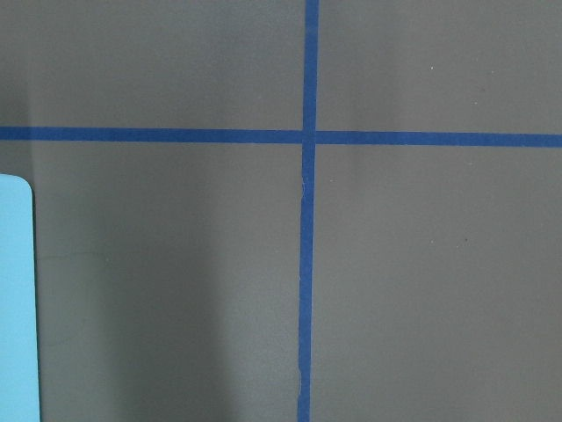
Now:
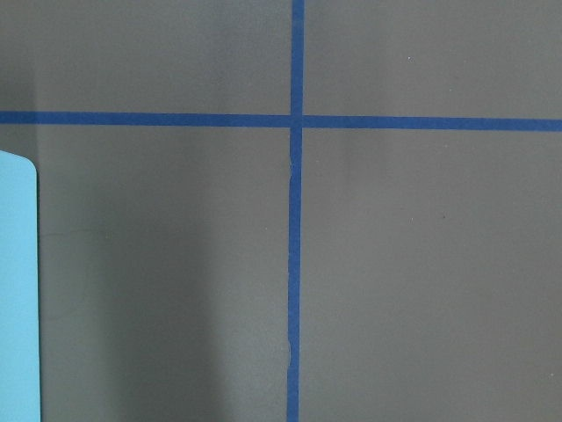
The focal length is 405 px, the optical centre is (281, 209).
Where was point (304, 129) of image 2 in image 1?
[317, 146]
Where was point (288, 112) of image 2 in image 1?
[300, 128]
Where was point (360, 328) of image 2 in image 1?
[374, 355]
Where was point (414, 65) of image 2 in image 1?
[436, 76]
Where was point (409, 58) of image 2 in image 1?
[431, 68]
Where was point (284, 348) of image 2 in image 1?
[295, 375]
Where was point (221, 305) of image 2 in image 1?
[229, 331]
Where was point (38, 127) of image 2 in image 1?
[33, 143]
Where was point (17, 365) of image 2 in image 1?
[15, 399]
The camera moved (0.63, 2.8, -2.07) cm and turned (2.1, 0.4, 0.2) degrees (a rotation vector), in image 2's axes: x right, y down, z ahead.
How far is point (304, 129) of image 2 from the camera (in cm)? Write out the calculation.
In image 1: (317, 146)
Lens distortion: small
Corrected for the turn = (317, 146) rotated by (-2.1, -0.4, -0.2) degrees = (314, 161)
Parallax in y = 161 − 129 = 32 px
Pixels from centre = 161 − 209 = -48 px
Depth = (focal length × move down − pixels from centre × move ahead) ÷ parallax = (405 × 2.8 − (-48) × (-2.07)) ÷ 32 = (1134 − 99.36) ÷ 32 = 1034.64 ÷ 32 = 32.3 cm
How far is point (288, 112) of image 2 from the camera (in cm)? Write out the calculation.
In image 1: (300, 128)
Lens distortion: small
Corrected for the turn = (300, 128) rotated by (-2.1, -0.4, -0.2) degrees = (297, 143)
Parallax in y = 143 − 112 = 31 px
Pixels from centre = 143 − 209 = -66 px
Depth = (focal length × move down − pixels from centre × move ahead) ÷ parallax = (405 × 2.8 − (-66) × (-2.07)) ÷ 31 = (1134 − 136.62) ÷ 31 = 997.38 ÷ 31 = 32.2 cm
